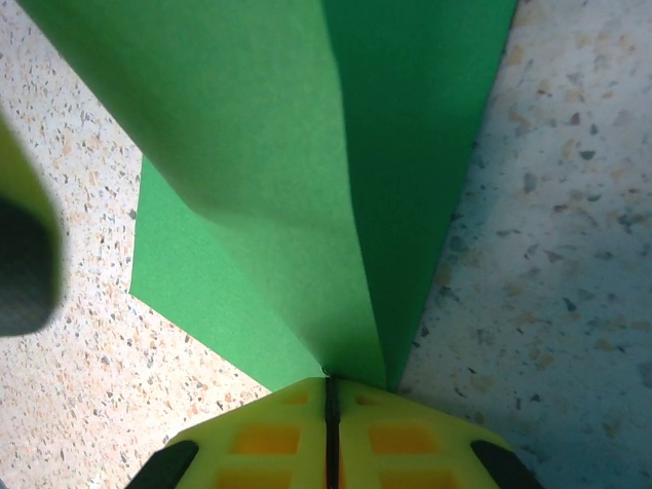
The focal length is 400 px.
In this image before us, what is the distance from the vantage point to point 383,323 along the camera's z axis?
79 millimetres

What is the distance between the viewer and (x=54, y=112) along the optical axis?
0.15m

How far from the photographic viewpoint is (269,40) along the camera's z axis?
6.1 centimetres

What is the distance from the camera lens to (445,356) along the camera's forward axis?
0.08 metres

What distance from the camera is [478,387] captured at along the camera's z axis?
75 millimetres

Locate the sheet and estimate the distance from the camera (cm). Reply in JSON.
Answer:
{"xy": [305, 183], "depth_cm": 7.0}

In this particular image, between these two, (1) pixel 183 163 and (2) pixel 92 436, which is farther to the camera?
(2) pixel 92 436

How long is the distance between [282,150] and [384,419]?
0.05 metres

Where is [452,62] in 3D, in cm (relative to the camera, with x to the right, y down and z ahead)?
(2.1, -3.0, 6.6)

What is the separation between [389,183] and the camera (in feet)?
0.23

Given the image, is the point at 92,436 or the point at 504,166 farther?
the point at 92,436

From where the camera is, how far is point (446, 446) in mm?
61

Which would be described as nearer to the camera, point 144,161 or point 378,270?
point 378,270

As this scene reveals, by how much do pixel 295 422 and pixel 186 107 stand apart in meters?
0.06

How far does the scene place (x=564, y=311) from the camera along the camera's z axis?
6.6cm

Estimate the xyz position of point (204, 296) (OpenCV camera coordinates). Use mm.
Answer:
(-35, 15, 115)

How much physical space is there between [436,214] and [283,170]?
0.03 metres

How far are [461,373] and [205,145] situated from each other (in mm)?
63
